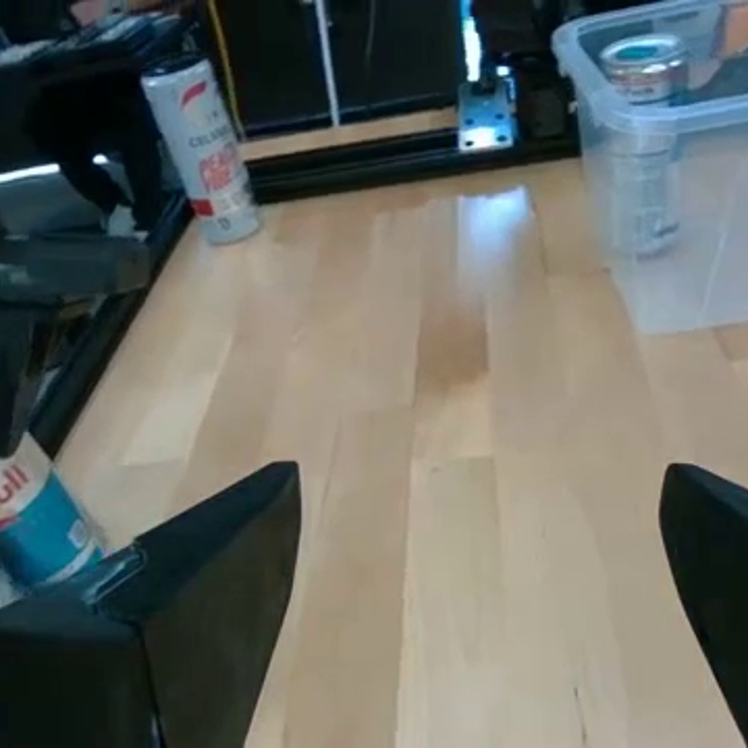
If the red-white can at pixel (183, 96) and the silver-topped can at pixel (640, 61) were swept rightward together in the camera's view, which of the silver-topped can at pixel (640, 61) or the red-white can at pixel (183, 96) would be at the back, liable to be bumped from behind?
the red-white can
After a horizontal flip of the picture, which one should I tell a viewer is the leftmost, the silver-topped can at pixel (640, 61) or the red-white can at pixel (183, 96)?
the silver-topped can
